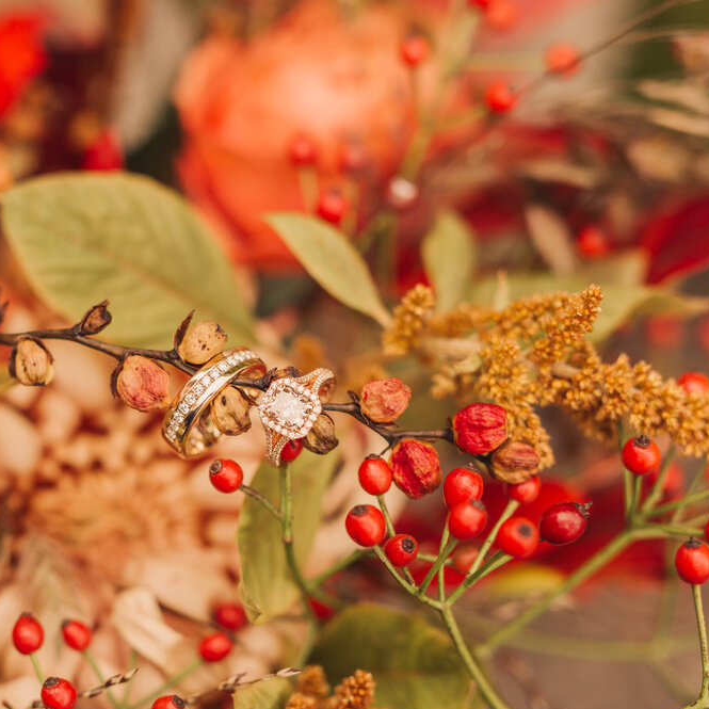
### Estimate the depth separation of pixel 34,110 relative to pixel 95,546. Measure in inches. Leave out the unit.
1.8

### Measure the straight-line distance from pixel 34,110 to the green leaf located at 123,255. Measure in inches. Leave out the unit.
3.0

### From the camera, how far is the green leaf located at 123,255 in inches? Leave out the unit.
6.6

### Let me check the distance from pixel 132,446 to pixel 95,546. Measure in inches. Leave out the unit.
0.8

